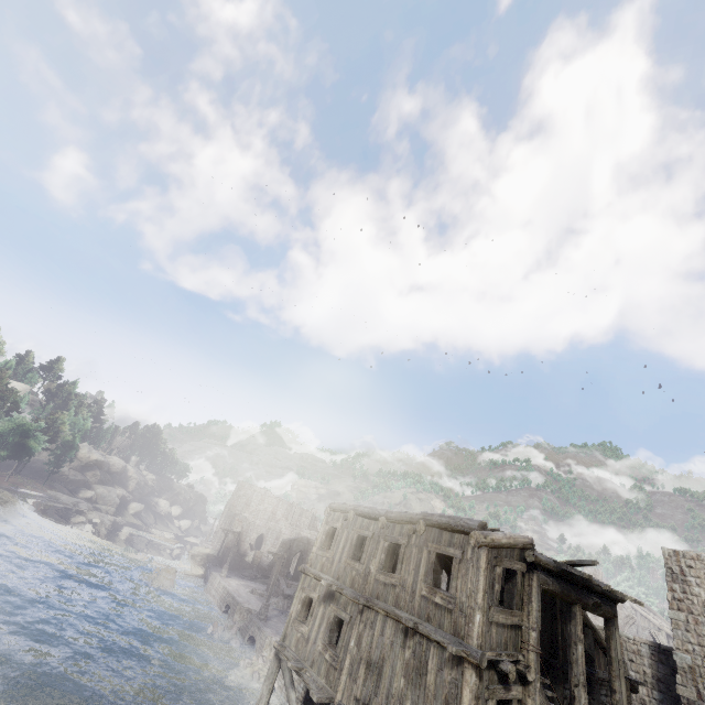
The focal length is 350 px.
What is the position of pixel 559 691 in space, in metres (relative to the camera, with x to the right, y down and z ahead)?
(7.25, 11.88, 12.37)

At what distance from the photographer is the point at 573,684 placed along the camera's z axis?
1016 cm

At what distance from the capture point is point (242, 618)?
30.9m

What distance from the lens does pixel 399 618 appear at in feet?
34.6

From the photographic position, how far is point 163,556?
55625mm

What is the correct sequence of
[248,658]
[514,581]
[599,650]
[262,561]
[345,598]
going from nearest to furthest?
[514,581], [345,598], [599,650], [248,658], [262,561]

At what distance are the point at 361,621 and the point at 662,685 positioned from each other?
61.5ft

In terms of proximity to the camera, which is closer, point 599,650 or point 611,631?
point 611,631

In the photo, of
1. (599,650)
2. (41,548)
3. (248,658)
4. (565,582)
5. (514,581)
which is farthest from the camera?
(41,548)

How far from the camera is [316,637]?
1311cm

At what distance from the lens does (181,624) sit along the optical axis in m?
28.2

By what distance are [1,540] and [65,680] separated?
26.1 m

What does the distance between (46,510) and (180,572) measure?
91.6ft

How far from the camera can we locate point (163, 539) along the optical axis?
5869 cm

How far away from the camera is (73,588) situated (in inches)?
1142

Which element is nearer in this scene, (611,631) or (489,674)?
(489,674)

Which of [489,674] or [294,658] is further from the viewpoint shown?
[294,658]

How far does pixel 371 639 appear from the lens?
11039mm

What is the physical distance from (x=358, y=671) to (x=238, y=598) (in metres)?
27.9

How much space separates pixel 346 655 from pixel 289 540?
158 feet

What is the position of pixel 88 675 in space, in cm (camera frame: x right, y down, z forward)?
(-1331, 1631, 1778)

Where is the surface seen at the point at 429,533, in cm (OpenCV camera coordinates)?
(248, 588, 1143)

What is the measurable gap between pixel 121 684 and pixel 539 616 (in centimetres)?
2101
